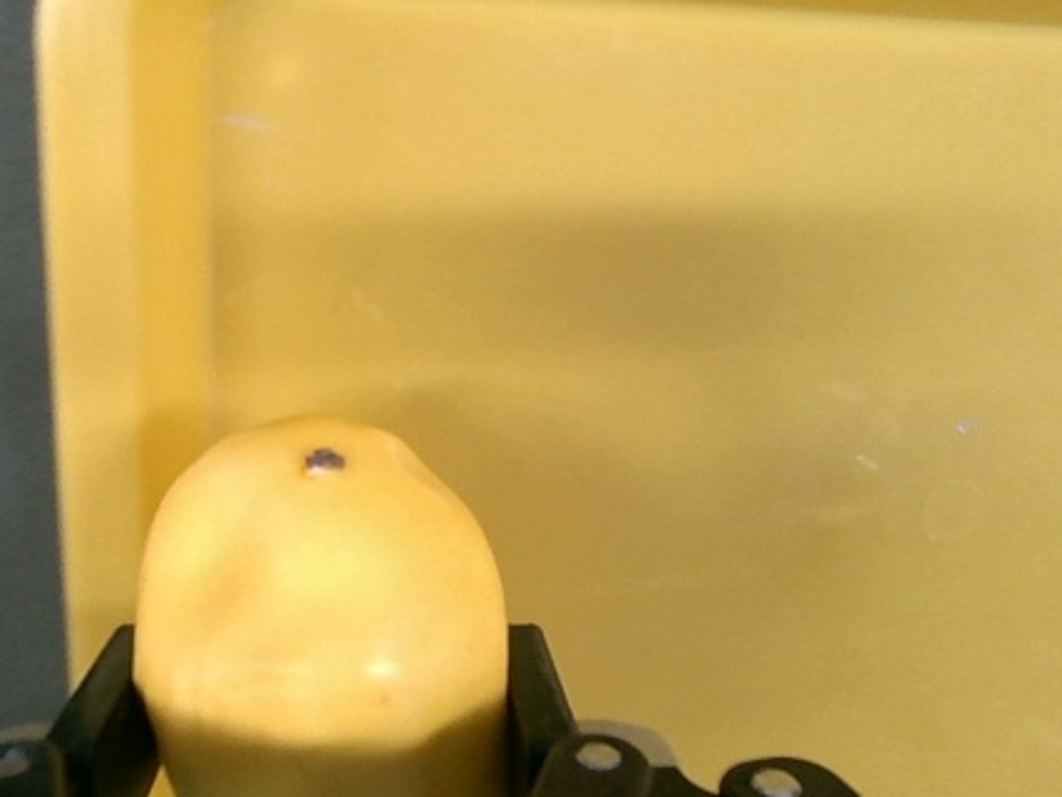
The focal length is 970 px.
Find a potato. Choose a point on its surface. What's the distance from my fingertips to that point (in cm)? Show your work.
Where the fingertips would meet: pixel (331, 714), depth ~ 16.4 cm
Potato: pixel (318, 688), depth ~ 12.9 cm
Ahead = object depth - fingertip depth = 12.9 - 16.4 = -3.5 cm
Right of the fingertips ~ 0.0 cm
Down from the fingertips ~ -1.7 cm
Straight-line distance = sqrt(ahead**2 + right**2 + down**2) = sqrt((-3.5)**2 + 0.0**2 + (-1.7)**2) = 3.9 cm
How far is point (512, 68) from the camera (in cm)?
18.5
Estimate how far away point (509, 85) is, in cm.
18.6
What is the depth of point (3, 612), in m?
0.208
